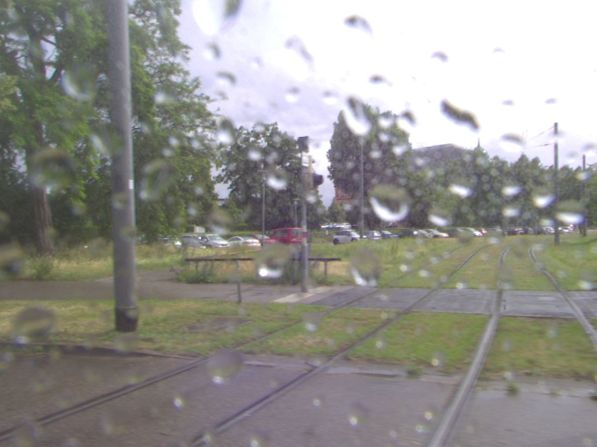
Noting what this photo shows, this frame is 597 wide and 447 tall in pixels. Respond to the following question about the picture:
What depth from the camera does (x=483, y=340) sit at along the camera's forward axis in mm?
7381

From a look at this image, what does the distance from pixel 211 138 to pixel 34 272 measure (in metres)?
15.0

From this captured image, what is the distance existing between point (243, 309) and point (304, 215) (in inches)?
2316

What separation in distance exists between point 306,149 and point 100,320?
22.0 ft

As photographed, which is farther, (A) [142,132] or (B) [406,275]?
(A) [142,132]

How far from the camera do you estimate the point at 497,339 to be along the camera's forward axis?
719 cm

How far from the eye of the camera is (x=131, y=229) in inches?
311

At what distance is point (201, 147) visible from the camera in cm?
3111

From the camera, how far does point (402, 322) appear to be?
8878mm

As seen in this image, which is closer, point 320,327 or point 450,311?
point 320,327

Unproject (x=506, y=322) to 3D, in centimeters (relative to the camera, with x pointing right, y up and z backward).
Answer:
(344, -158, -856)

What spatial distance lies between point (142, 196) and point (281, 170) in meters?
49.4

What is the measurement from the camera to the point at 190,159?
2841 cm

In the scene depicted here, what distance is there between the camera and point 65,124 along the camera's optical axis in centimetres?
1611

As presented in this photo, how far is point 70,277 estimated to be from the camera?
678 inches

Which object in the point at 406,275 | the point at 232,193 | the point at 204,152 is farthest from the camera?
the point at 232,193

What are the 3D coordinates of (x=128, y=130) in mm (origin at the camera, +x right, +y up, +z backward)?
(-2502, 1313, -7891)

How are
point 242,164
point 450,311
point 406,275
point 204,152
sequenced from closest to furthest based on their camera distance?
point 450,311 → point 406,275 → point 204,152 → point 242,164

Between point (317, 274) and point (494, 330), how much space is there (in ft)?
27.4

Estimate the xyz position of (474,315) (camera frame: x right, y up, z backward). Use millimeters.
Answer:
(3273, -1644, -9621)

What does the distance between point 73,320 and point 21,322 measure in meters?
0.83

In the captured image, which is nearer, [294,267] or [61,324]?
[61,324]

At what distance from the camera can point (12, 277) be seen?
1740 centimetres
